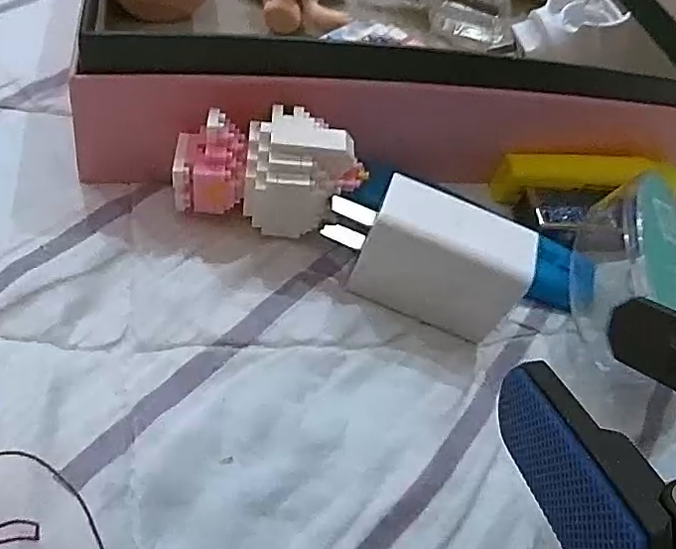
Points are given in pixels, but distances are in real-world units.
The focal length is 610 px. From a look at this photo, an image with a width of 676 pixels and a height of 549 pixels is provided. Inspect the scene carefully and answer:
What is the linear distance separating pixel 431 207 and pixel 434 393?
5.4 cm

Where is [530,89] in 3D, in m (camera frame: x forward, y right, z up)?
(0.201, 0.069, 0.062)

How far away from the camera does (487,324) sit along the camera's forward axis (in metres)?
0.185

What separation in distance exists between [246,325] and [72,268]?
54mm

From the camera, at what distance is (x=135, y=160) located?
0.186 m

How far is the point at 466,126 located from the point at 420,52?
0.126ft

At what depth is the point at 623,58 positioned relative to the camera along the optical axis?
0.827 feet

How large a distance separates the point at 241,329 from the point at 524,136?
0.415 ft

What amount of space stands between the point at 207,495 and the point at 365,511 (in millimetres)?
40

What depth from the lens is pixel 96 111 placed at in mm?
167

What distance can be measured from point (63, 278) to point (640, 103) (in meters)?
0.222

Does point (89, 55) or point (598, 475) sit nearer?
point (598, 475)

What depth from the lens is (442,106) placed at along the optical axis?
0.197 m

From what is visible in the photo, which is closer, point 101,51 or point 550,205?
point 101,51

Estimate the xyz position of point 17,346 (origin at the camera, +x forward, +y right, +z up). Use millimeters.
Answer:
(149, -86, -22)

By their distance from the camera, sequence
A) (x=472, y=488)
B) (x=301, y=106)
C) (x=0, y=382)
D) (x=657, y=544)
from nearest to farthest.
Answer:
(x=657, y=544) → (x=0, y=382) → (x=472, y=488) → (x=301, y=106)

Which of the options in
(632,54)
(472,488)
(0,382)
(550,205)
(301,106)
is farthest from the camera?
(632,54)

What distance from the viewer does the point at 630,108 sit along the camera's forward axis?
221 mm

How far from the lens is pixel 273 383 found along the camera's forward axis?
0.167 m

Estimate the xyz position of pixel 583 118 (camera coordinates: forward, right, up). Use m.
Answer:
(0.219, 0.097, 0.057)

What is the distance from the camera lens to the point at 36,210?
175 mm

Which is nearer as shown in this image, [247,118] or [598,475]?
[598,475]

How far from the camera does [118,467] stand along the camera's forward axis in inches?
5.52
